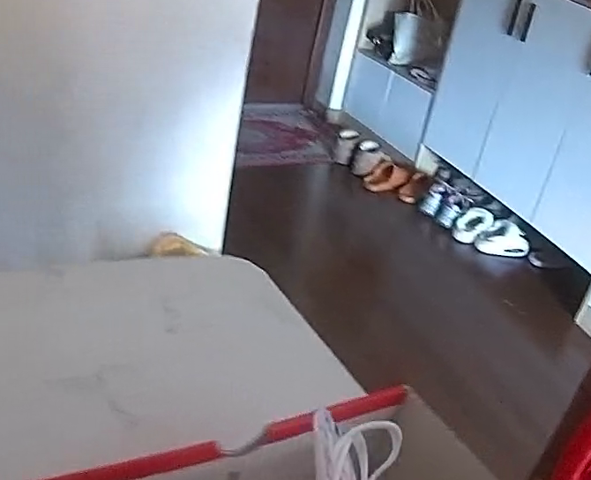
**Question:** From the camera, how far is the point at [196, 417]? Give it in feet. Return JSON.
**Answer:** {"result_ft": 1.4}

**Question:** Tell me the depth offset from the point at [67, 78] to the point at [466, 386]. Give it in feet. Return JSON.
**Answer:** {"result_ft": 1.7}

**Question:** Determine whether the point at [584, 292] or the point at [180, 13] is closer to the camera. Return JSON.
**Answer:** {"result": "point at [180, 13]"}

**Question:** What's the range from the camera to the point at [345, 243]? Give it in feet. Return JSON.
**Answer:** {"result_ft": 7.2}

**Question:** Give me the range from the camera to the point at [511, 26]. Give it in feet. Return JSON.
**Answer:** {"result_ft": 7.1}

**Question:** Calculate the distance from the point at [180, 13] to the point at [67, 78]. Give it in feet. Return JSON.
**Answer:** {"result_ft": 0.8}

